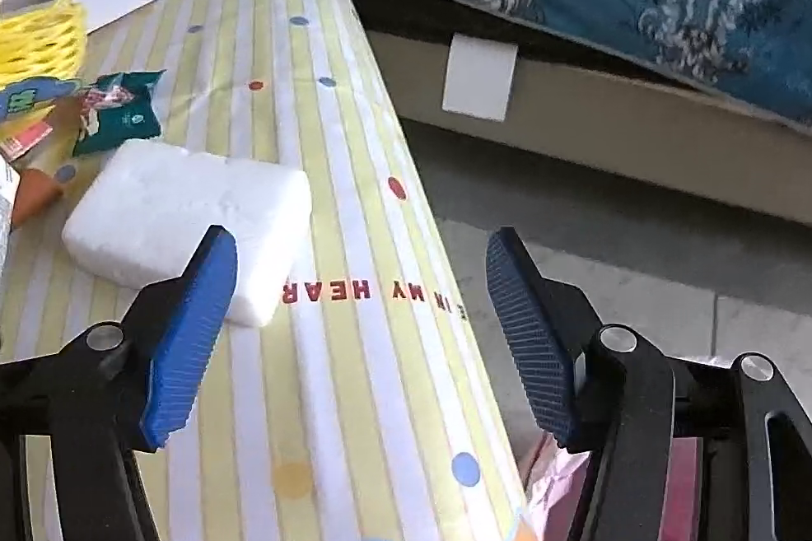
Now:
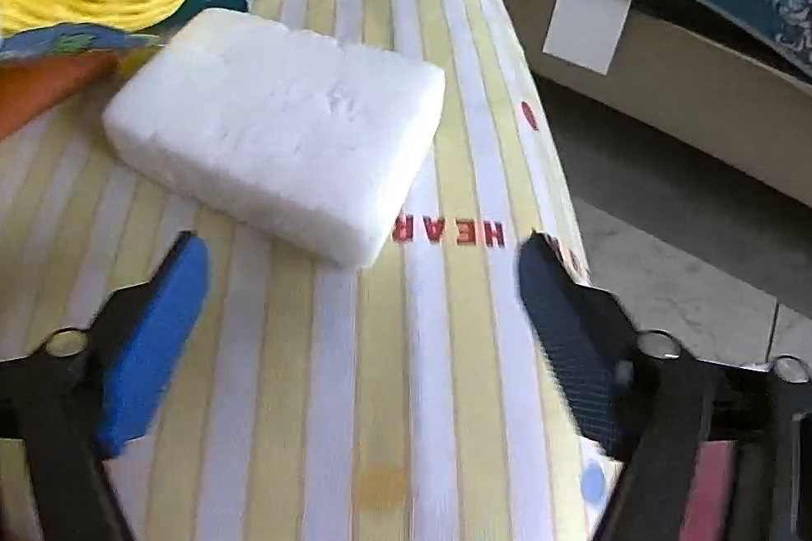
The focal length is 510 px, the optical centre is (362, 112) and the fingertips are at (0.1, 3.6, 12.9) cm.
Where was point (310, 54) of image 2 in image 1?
[206, 172]
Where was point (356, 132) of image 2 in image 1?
[242, 229]
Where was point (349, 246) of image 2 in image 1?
[247, 313]
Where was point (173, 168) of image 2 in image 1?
[119, 268]
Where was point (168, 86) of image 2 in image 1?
[106, 206]
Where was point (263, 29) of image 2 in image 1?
[169, 155]
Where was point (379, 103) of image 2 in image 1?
[258, 206]
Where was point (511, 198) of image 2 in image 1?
[375, 259]
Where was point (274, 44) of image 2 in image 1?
[178, 166]
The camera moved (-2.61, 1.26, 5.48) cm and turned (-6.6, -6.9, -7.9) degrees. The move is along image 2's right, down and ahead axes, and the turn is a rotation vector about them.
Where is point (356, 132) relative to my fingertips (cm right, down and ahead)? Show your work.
Match in image 1: (242, 229)
Lens distortion: too large to triangulate
Depth: about 14.4 cm
Right of the camera = (x - centre x) * depth / focal length = (356 - 362) * 14.4 / 510 = -0.2 cm
Down from the camera = (y - centre y) * depth / focal length = (132 - 112) * 14.4 / 510 = 0.6 cm
From the fingertips = (right, down, depth) - fingertips = (-0.2, 0.6, 14.4) - (0.1, 3.6, 12.9) = (-0.3, -3.0, 1.5) cm
Would the fingertips close on that exact spot? no
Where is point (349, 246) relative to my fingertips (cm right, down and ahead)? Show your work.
Match in image 1: (247, 313)
Lens distortion: too large to triangulate
Depth: about 13.4 cm
Right of the camera = (x - centre x) * depth / focal length = (349 - 362) * 13.4 / 510 = -0.3 cm
Down from the camera = (y - centre y) * depth / focal length = (246 - 112) * 13.4 / 510 = 3.5 cm
From the fingertips = (right, down, depth) - fingertips = (-0.3, 3.5, 13.4) - (0.1, 3.6, 12.9) = (-0.4, -0.1, 0.5) cm
Would the fingertips close on that exact spot? yes
